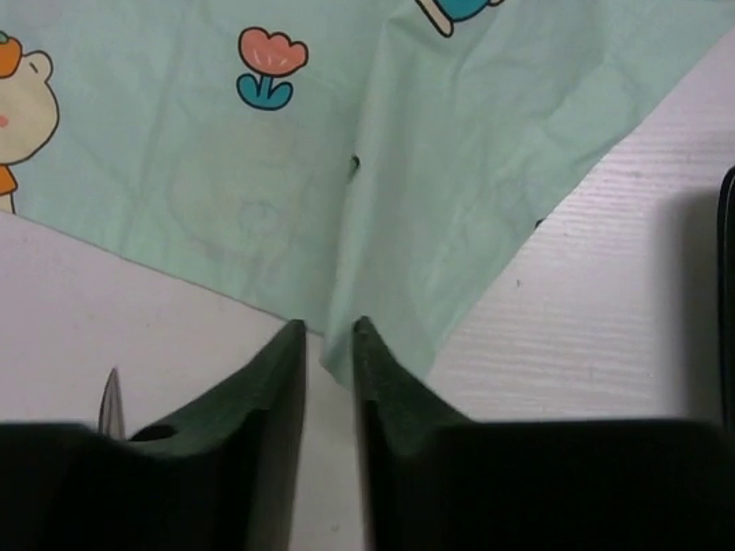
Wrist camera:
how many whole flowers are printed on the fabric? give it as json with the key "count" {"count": 1}
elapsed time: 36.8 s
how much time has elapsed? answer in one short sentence 36.8 s have elapsed.
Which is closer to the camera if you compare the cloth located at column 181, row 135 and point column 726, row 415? Point column 726, row 415.
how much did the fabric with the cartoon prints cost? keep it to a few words can't tell from a photo
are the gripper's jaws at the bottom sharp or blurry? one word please blurry
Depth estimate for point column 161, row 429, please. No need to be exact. 3 in.
